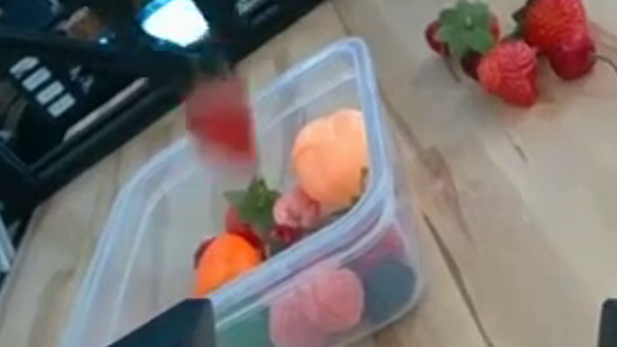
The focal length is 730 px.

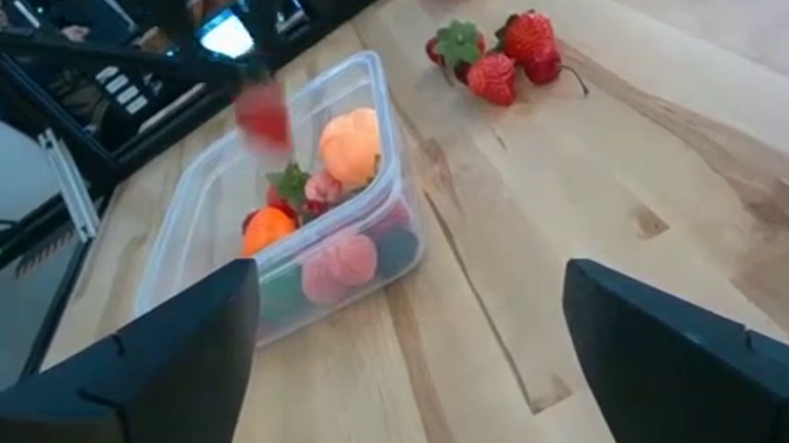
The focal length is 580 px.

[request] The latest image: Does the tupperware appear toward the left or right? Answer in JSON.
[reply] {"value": "left"}
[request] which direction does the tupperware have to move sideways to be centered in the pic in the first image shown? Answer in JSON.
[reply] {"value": "right"}
